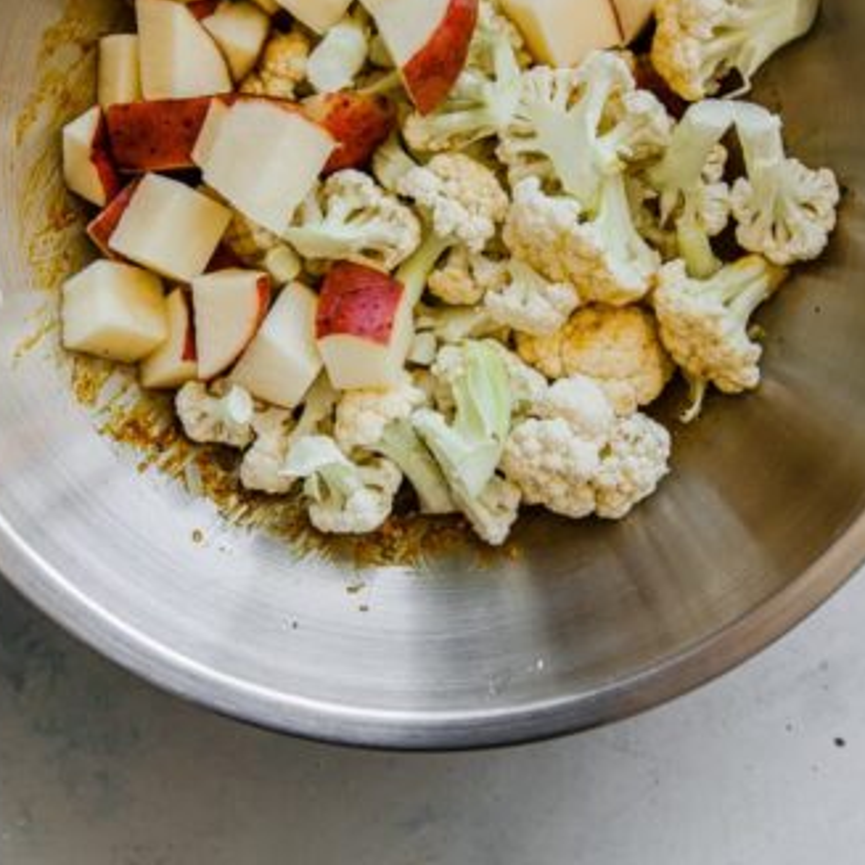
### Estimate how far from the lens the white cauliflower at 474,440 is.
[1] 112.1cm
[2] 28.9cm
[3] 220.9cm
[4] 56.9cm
[4] 56.9cm

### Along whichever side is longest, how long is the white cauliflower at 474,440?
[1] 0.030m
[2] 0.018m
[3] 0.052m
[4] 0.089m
[3] 0.052m

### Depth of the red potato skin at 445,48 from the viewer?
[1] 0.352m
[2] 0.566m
[2] 0.566m

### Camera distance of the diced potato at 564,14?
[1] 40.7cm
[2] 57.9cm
[2] 57.9cm

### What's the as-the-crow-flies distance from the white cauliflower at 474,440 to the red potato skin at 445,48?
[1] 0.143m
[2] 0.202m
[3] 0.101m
[3] 0.101m

